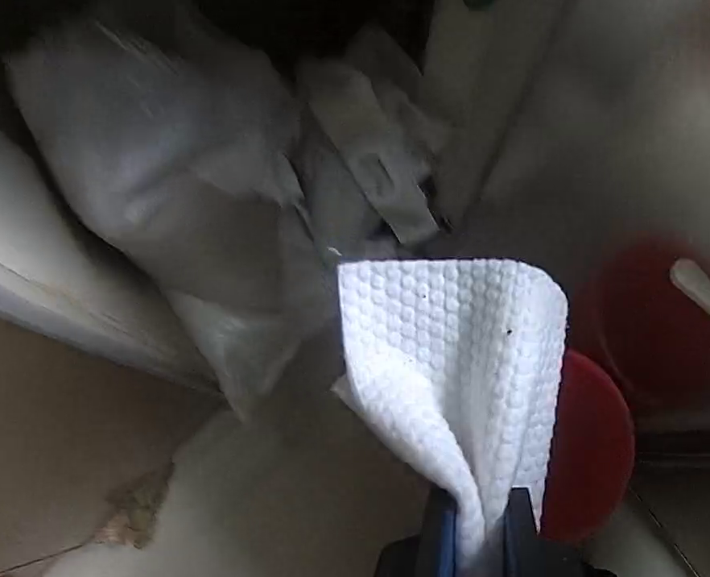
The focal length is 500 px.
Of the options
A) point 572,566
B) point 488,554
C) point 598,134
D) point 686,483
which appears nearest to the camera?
point 572,566

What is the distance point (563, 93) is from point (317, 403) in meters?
0.548

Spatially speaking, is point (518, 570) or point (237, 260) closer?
point (518, 570)

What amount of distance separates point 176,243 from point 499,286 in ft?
1.090

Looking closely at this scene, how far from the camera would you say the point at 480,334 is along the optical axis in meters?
0.108

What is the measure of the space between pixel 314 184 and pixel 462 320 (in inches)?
18.25

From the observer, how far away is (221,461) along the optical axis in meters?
0.691

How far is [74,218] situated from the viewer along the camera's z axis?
36.9 centimetres

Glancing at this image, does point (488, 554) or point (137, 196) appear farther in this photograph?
point (137, 196)

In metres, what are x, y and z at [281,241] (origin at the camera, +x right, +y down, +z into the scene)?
(-0.090, -0.058, 0.589)

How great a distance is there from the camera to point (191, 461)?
693mm

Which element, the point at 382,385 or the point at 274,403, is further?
the point at 274,403

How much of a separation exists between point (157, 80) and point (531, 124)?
27.8 centimetres

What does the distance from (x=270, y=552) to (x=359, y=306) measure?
664 millimetres

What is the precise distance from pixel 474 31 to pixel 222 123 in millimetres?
195

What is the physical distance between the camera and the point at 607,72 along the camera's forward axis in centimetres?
25.8

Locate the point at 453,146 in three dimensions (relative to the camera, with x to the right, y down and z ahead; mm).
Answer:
(91, -142, 464)

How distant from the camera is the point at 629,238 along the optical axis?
33.6cm

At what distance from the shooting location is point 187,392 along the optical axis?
0.588 metres

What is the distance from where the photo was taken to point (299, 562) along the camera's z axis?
64.1 cm

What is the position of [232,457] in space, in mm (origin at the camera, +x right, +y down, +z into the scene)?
(-193, 241, 693)

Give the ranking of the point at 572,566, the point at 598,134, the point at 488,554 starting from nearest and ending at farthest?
the point at 572,566 < the point at 488,554 < the point at 598,134

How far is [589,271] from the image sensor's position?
1.363 ft
